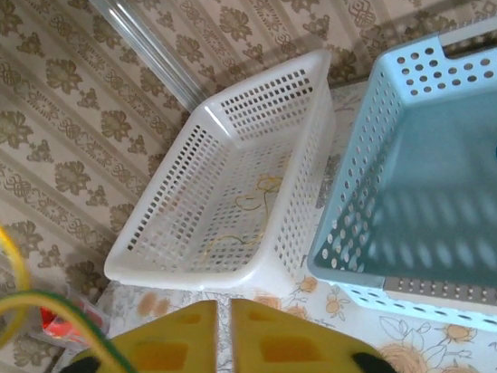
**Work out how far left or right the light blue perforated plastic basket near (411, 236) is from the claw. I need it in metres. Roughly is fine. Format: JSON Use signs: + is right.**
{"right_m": 0.18}

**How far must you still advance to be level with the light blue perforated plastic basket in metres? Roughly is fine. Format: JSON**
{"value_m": 0.21}

